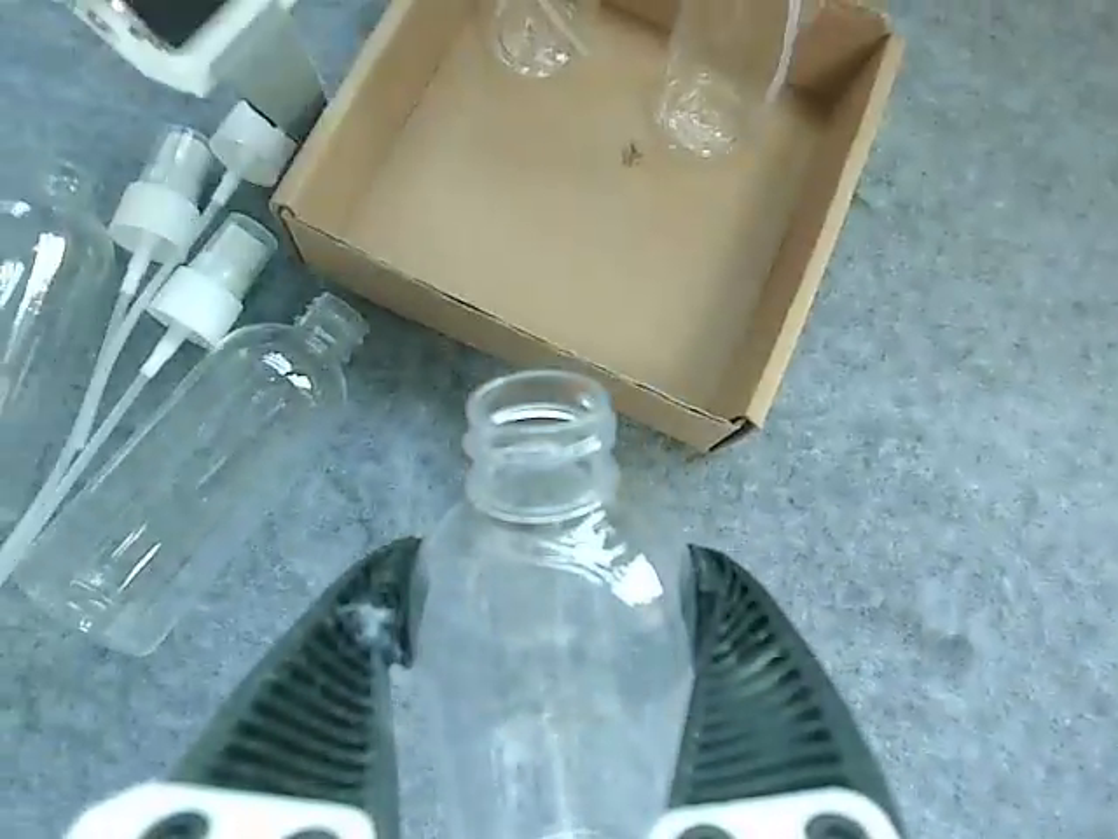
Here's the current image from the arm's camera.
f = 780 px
(1) Find the distance between the cardboard box at (517, 214) and the bottle at (110, 567).
[a] 16.9 cm [b] 8.6 cm
Solution: a
(2) Could you estimate how far the bottle at (110, 567) is from the camera?
[a] 23.3 cm [b] 14.6 cm
Solution: a
(3) Determine the physical width of the bottle at (110, 567).
[a] 8.1 cm [b] 4.6 cm [c] 14.5 cm
Solution: b
(4) Give the depth of the cardboard box relative to the camera.
[a] 60.4 cm [b] 27.6 cm [c] 40.8 cm
Solution: b
(5) Compute the real length of the bottle at (110, 567).
[a] 12.4 cm [b] 18.2 cm
Solution: a
